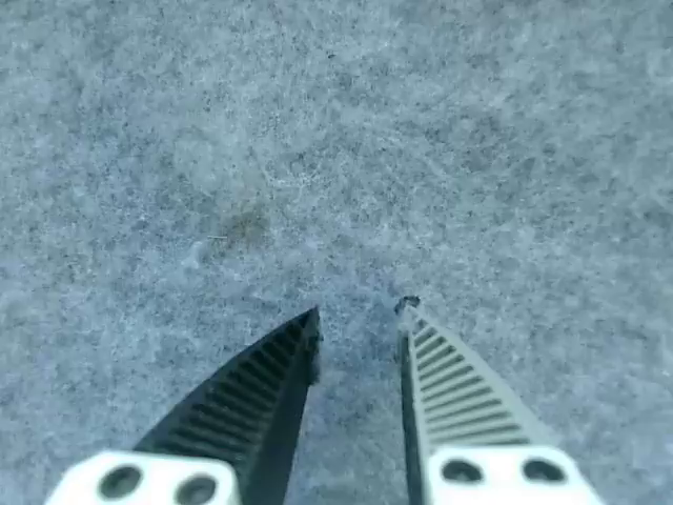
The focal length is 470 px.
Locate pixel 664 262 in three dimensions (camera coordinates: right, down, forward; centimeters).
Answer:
(8.1, 0.3, 11.7)

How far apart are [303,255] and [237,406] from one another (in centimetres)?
5.2

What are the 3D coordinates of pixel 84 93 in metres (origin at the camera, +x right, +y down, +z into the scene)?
(-0.082, -0.051, 0.155)

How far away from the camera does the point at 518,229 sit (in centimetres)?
12.5

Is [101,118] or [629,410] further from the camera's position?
[101,118]

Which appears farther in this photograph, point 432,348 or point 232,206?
point 232,206

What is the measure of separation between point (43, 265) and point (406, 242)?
0.379ft

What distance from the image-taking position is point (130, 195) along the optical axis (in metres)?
0.148

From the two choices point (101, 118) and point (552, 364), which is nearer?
point (552, 364)

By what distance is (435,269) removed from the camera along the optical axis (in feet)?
0.422

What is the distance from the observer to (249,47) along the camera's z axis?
5.66 inches

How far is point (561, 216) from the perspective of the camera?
4.85 inches

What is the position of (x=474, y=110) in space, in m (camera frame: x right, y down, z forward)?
(0.038, -0.038, 0.130)

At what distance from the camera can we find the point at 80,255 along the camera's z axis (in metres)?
0.151

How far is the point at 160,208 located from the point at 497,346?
0.105m

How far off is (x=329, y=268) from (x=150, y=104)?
7.7 cm

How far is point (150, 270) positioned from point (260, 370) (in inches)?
2.36

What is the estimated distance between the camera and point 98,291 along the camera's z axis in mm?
148

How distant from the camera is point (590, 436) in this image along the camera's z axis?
0.388 feet

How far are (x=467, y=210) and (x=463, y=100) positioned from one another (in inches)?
1.20

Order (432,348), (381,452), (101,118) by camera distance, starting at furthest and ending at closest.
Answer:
1. (101,118)
2. (381,452)
3. (432,348)

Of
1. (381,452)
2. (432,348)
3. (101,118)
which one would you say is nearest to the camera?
(432,348)

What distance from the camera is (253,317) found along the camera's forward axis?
0.137 meters
